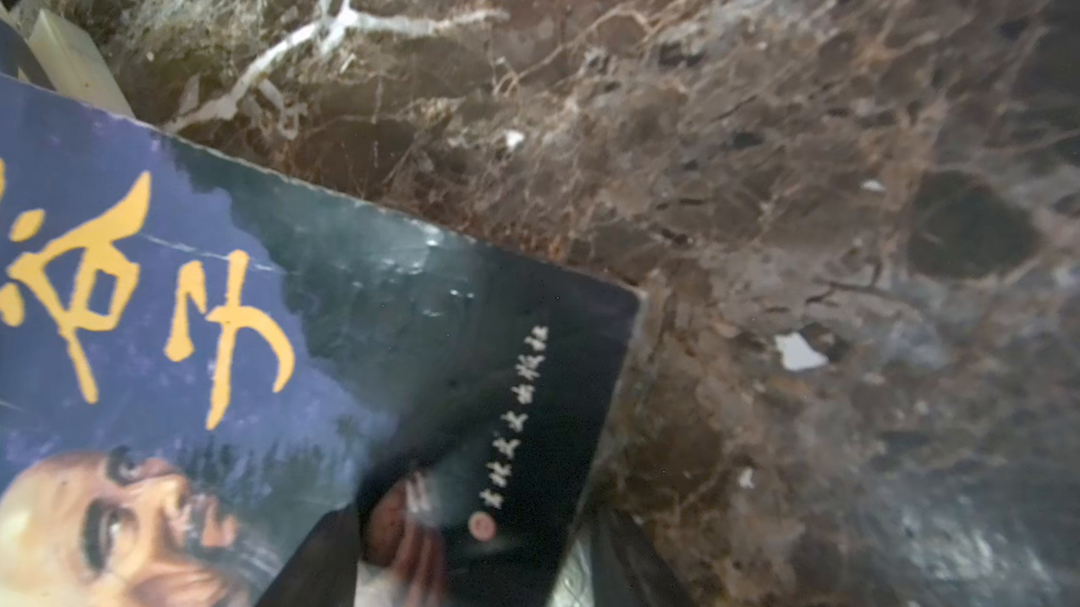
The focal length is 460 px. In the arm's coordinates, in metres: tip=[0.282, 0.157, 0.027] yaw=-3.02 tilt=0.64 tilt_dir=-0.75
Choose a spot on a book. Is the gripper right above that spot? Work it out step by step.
Book: pixel (137, 342)
Going straight down, the gripper lands at: (466, 534)
Error right in the image ≈ -0.073 m
Error up in the image ≈ 0.035 m
Image right, in the arm's axes = (cos(yaw), sin(yaw)) = (cos(-3.02), sin(-3.02)) = (-0.993, -0.121)
Image up, in the arm's axes = (-sin(yaw), cos(yaw)) = (0.121, -0.993)
Move = error right * image right + error up * image up = -0.073 * (-0.993, -0.121) + 0.035 * (0.121, -0.993) = (0.077, -0.026) m
Goal = tip + move = (0.282, 0.157) + (0.077, -0.026) = (0.359, 0.131) m
Length of the move = sqrt(0.077^2 + (-0.026)^2) = 0.081 m
Lined up (within 0.02 m)? 0.081 >= 0.02, so no
